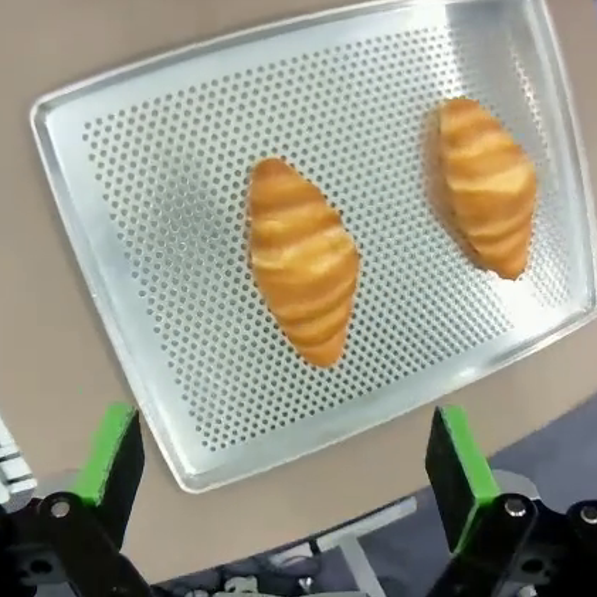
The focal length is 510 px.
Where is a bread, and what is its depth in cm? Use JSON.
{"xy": [304, 257], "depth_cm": 31.2}
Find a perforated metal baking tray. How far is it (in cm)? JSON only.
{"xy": [152, 143], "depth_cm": 32.4}
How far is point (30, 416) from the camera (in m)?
0.34
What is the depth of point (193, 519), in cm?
38.9
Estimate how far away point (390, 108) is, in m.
0.35
